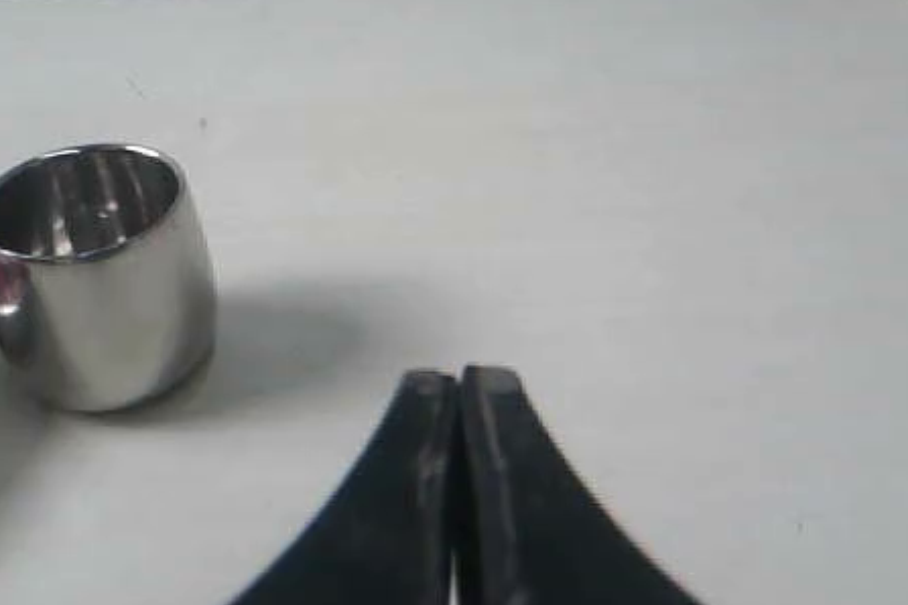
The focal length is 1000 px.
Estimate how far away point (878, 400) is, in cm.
36.4
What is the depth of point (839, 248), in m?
0.435
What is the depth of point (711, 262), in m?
0.427
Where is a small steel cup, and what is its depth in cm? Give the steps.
Pixel: (90, 327)
Edges: (71, 150), (123, 406)
Apparent size = √((123 − 71)² + (406 − 150)²) = 261 px
Physical size ≈ 9.2 cm
Depth = focal length × physical size / apparent size = 1000 × 9.2 / 261 = 35.2 cm
